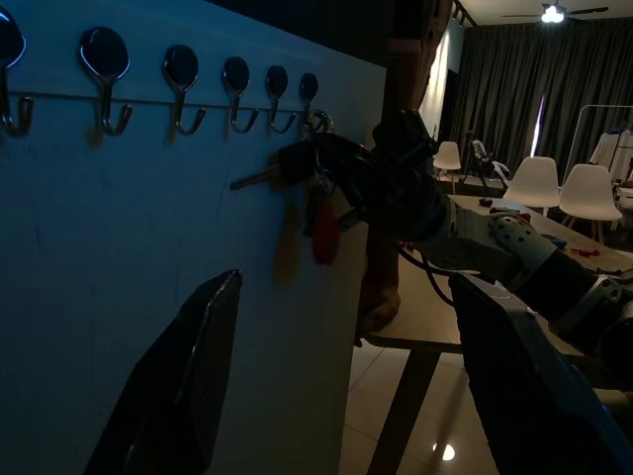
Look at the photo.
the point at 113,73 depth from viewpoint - 154 millimeters
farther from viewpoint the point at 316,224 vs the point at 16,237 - the point at 316,224
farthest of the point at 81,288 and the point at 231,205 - the point at 231,205
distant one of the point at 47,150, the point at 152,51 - the point at 152,51
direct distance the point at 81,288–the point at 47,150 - 61 millimeters
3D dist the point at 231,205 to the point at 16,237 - 126 millimeters
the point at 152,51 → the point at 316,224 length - 193 millimeters
